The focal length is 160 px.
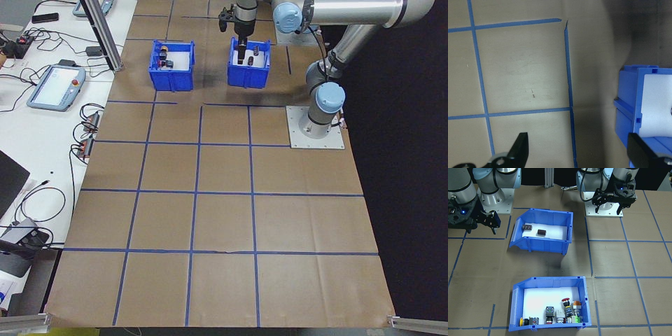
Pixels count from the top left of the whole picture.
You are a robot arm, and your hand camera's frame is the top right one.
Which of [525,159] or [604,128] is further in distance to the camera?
[604,128]

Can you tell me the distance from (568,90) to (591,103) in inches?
2.98

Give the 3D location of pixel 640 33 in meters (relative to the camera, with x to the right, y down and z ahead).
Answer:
(0.205, -0.132, 0.420)

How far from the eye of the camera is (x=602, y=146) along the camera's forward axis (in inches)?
18.46

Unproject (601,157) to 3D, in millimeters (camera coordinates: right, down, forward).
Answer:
(118, 214, 474)

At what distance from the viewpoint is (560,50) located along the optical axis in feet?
1.410

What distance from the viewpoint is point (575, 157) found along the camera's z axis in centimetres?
47.6

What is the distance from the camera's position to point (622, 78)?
1.359ft

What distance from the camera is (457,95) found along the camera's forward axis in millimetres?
453

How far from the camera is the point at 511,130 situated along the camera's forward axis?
0.466 meters

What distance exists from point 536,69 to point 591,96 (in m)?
0.167

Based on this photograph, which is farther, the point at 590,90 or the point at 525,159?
the point at 590,90

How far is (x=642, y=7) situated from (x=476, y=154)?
61.6 cm

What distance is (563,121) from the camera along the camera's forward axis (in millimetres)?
459

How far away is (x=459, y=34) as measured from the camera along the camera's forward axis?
1.402 ft

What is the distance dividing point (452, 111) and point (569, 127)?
1.106 feet
